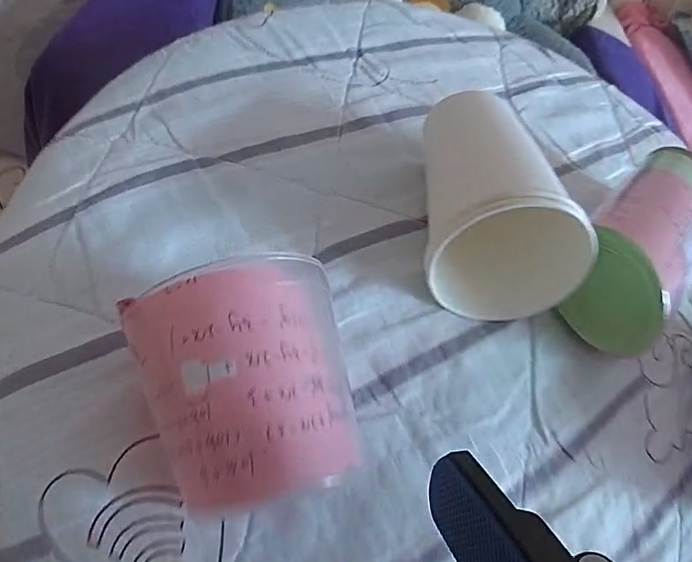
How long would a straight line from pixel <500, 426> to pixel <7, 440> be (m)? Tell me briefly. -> Measured in 3D, the distance from pixel <500, 426> to pixel <7, 440> is 0.194 m.
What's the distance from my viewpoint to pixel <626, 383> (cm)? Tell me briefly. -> The depth of pixel <626, 383> is 24.2 cm.
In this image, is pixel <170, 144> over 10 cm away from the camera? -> Yes
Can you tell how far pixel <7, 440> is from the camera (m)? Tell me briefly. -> Measured from the camera, pixel <7, 440> is 0.152 m away.
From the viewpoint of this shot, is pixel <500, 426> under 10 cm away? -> No
